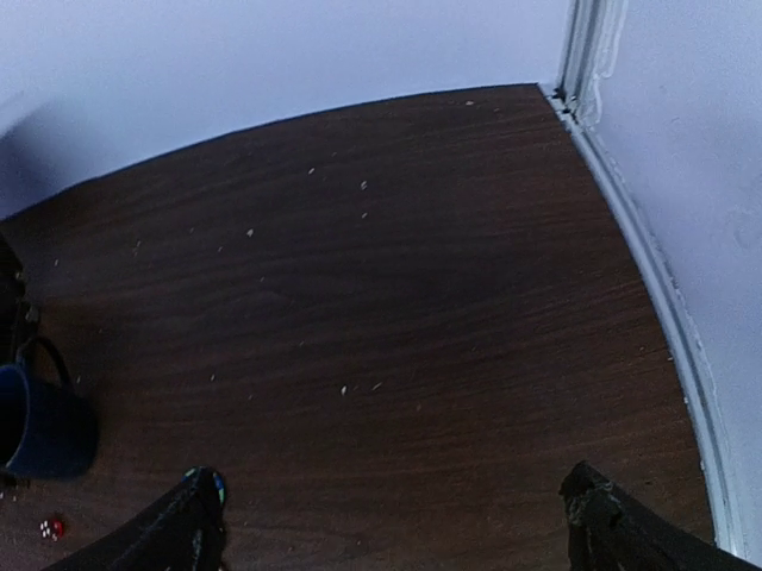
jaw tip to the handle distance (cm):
43.2
